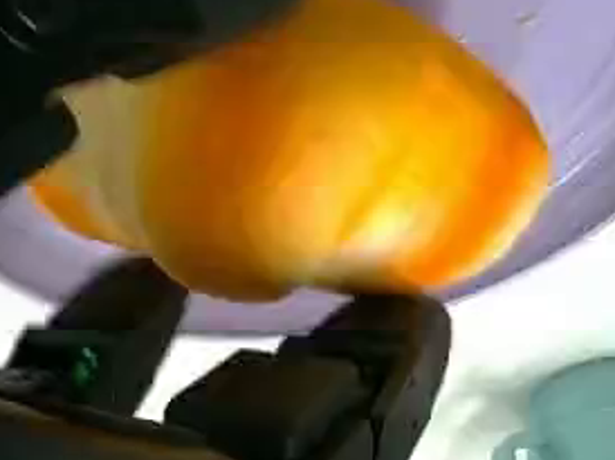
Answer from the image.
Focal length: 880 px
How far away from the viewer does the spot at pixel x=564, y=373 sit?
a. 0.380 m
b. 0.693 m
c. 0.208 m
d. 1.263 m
a
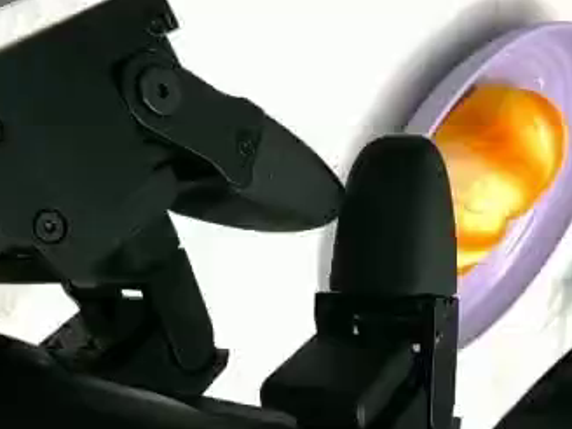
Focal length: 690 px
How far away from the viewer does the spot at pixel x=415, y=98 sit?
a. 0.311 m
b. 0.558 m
a
